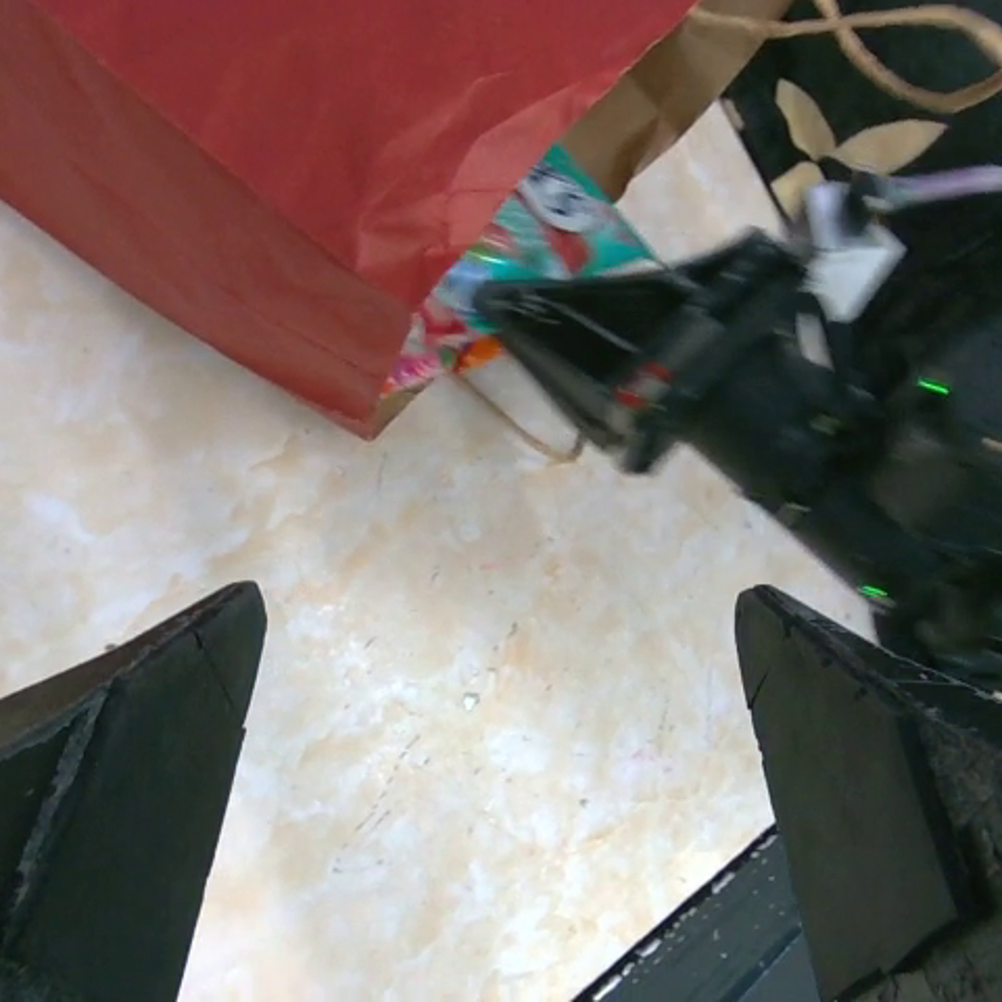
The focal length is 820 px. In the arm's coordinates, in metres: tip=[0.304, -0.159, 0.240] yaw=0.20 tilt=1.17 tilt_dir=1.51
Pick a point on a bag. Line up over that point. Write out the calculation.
Bag: pixel (272, 168)
Going straight down, the gripper lands at: (225, 650)
Gap right in the image ≈ -0.035 m (measured parallel to the ground, though from here the point appears right of the landing spot)
Gap up in the image ≈ 0.109 m
Image right, in the arm's axes = (cos(yaw), sin(yaw)) = (cos(0.20), sin(0.20)) = (0.980, 0.199)
Image up, in the arm's axes = (-sin(yaw), cos(yaw)) = (-0.199, 0.980)
Move = gap right · image right + gap up · image up = -0.035 · (0.980, 0.199) + 0.109 · (-0.199, 0.980) = (-0.056, 0.100) m
Goal = tip + move = (0.304, -0.159) + (-0.056, 0.100) = (0.248, -0.059) m
Length of the move = √((-0.056)² + 0.100²) = 0.115 m
Lined up to begin with (within 0.02 m)? 0.115 ≥ 0.02, so no
